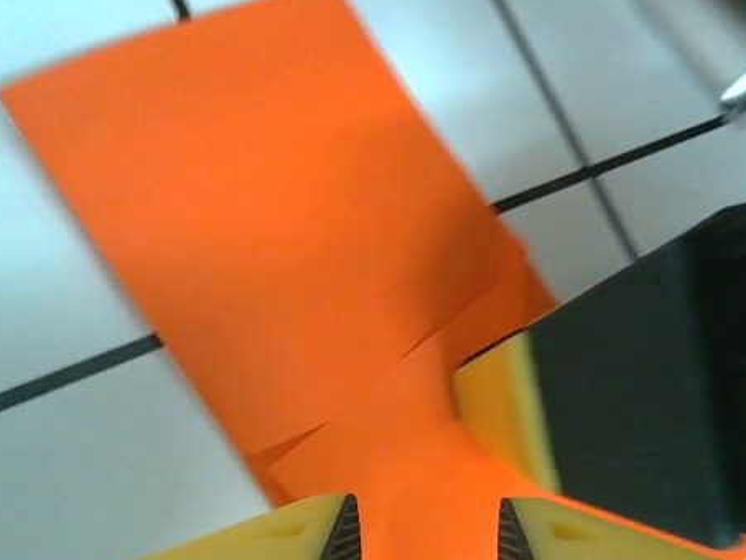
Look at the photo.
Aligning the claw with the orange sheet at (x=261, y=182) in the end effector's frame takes 4.4 centimetres left and 2.2 centimetres up.
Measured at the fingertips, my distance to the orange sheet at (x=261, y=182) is 10.7 centimetres.
